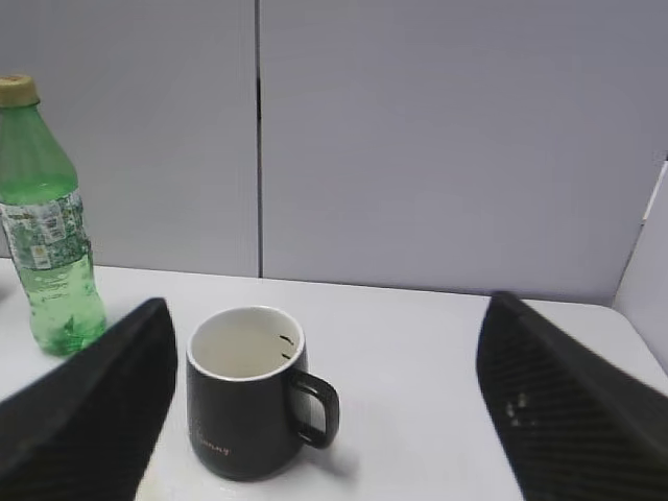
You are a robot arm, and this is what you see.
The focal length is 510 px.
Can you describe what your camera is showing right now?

A black mug with a pale inside stands on a white table between two dark, blurry gripper fingers, with a green bottle to the left and grey panels behind.

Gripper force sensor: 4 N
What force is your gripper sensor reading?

My gripper force sensor reads 4 N.

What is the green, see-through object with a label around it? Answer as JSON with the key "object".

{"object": "bottle"}

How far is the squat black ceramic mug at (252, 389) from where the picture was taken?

31.5 cm

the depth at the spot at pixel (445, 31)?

43.5 cm

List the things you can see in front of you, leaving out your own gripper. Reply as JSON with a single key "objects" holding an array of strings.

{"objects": ["mug", "green bottle", "white table", "grey panels"]}

